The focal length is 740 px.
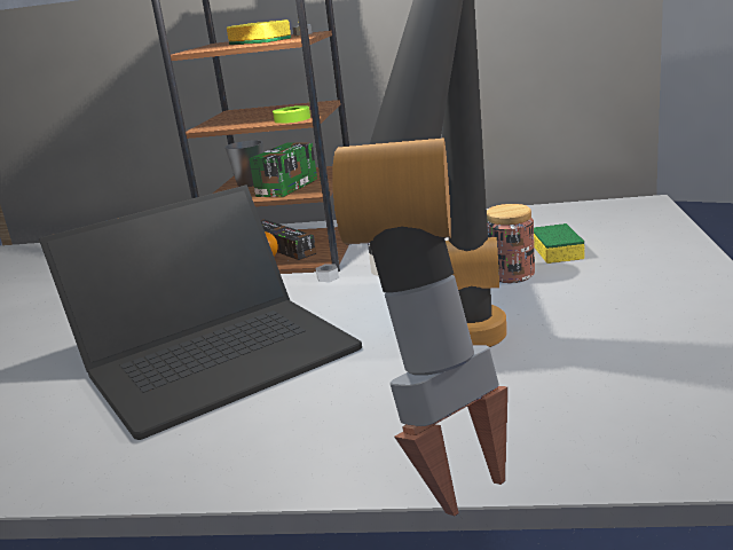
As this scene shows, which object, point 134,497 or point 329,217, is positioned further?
point 329,217

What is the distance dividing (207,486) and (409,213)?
1.544ft

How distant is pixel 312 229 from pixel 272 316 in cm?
46.7

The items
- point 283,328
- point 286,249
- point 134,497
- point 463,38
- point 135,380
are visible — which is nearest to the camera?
point 134,497

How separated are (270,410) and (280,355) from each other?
133 millimetres

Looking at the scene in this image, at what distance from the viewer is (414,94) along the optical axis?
2.012 feet

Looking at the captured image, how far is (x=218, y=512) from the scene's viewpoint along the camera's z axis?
79.0 centimetres

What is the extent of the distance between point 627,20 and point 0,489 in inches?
59.15

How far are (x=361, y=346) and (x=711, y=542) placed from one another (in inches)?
38.51

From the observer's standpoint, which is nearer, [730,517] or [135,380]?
[730,517]

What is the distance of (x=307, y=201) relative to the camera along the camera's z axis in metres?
1.379

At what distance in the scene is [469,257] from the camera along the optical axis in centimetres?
103.1

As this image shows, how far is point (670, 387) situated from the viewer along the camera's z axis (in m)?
0.917

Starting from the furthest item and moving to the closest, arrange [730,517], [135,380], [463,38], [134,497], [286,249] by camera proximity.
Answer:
1. [286,249]
2. [135,380]
3. [463,38]
4. [134,497]
5. [730,517]

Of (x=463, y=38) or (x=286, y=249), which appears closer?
(x=463, y=38)

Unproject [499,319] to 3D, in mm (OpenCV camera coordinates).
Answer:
(193, 64, 1071)

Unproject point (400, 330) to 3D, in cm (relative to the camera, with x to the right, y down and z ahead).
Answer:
(2.5, 4.1, 55.1)

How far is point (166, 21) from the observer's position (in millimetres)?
1735

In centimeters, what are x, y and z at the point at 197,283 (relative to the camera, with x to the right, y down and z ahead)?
(-27.9, 1.4, 122.0)

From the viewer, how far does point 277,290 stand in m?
1.281

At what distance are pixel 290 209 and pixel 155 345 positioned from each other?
0.774 m

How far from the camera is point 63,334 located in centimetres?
128.8

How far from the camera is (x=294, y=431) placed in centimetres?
92.0
